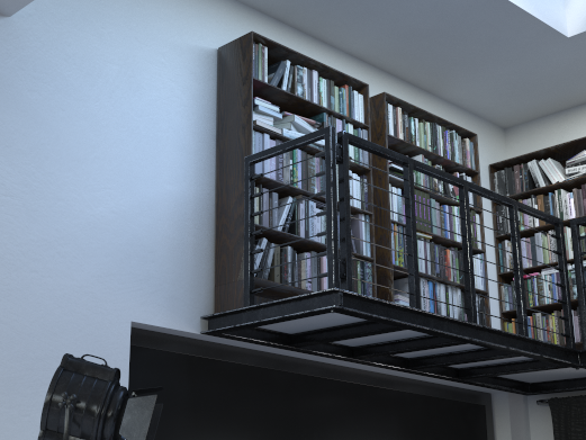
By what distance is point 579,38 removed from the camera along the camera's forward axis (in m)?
6.68

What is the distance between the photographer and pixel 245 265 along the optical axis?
17.0 feet

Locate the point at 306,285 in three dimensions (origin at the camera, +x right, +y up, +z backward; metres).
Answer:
(0.07, -0.36, -5.61)

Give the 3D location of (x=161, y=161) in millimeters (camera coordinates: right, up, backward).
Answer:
(-713, 317, -5353)

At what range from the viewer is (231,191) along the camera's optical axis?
5503 mm

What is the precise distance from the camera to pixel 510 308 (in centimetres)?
744

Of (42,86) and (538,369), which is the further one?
(538,369)

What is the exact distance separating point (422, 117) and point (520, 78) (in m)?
0.86

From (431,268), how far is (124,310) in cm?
230

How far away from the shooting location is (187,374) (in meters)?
5.32

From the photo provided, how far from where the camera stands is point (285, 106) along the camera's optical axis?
5.97 metres

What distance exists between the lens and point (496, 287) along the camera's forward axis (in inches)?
296

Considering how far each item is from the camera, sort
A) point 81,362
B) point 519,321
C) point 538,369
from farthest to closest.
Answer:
point 538,369, point 519,321, point 81,362

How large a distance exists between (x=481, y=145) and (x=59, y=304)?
416cm

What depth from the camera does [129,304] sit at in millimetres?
4989

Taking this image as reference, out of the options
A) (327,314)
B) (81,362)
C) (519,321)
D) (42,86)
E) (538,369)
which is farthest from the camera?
(538,369)

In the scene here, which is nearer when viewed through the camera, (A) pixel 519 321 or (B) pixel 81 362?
(B) pixel 81 362

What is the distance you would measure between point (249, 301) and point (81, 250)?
899mm

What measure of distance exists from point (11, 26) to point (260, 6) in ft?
6.02

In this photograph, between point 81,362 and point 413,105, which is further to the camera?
point 413,105

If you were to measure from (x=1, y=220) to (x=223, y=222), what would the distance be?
1.36 m

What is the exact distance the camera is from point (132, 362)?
5.07 meters

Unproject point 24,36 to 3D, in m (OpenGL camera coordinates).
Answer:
(-1.34, 0.91, -4.85)
